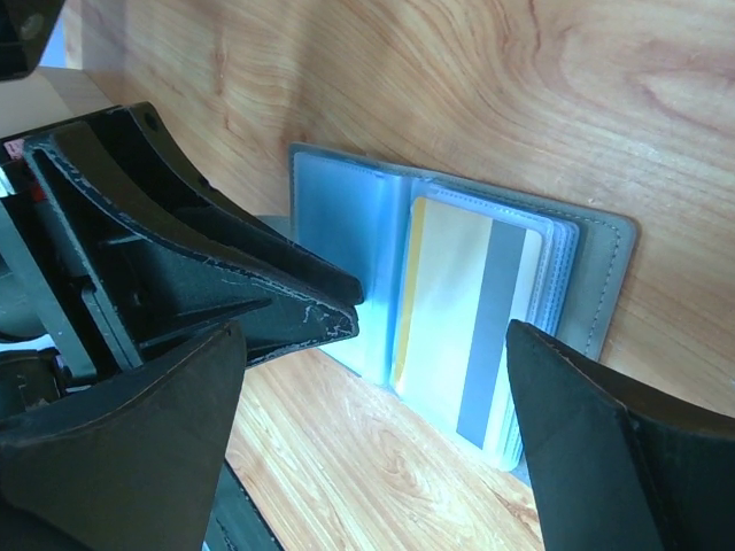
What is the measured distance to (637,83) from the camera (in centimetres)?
13.3

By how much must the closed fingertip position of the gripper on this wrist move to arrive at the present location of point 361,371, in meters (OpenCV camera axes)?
(0.001, 0.028, 0.083)

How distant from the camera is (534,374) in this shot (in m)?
0.12

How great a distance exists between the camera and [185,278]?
0.17 metres

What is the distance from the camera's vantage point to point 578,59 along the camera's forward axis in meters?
0.14

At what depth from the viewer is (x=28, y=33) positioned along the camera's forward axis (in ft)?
0.54

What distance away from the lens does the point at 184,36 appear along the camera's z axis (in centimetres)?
31.8

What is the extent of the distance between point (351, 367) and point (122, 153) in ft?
0.45

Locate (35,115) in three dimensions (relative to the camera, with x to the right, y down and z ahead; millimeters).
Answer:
(-115, -55, 170)

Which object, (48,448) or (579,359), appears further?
(579,359)

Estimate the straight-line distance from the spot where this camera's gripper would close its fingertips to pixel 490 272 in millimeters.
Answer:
51

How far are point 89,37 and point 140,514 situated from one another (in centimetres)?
49.9

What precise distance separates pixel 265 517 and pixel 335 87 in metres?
0.31

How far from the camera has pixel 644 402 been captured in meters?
0.08

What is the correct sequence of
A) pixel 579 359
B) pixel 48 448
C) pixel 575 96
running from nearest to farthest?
1. pixel 48 448
2. pixel 579 359
3. pixel 575 96

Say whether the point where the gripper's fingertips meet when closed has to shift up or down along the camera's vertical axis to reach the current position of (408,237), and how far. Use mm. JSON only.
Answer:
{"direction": "up", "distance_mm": 32}

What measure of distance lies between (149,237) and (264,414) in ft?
0.68

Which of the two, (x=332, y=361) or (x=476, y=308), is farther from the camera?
(x=332, y=361)

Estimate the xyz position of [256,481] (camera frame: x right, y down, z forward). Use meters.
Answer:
(-0.082, 0.153, 0.367)

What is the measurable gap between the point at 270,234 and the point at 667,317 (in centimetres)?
14.4

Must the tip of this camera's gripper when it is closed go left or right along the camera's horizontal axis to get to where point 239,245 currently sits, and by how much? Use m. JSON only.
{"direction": "left", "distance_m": 0.048}

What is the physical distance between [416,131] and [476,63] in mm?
35

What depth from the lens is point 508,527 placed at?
19.8cm

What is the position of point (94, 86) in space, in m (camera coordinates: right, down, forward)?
(-0.254, -0.176, 0.459)

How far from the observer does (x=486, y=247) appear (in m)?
0.16

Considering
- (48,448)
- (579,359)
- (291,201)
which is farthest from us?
(291,201)

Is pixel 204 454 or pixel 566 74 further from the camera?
pixel 566 74
